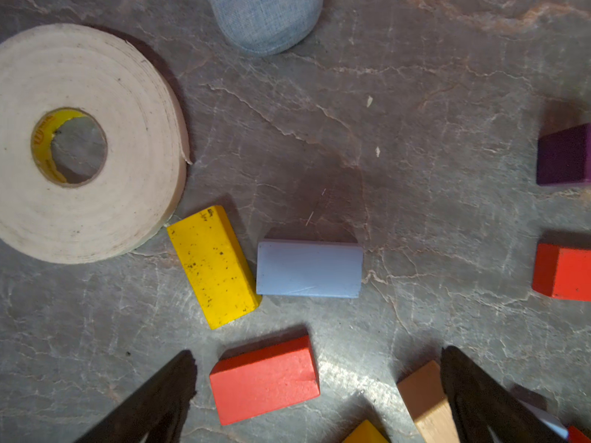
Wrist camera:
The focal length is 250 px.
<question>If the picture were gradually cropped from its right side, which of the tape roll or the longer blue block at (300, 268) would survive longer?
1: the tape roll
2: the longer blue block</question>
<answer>1</answer>
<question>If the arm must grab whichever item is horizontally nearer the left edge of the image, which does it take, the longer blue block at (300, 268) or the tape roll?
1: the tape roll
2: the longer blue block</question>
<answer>1</answer>
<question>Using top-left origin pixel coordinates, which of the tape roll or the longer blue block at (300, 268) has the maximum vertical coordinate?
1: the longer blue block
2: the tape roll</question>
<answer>1</answer>
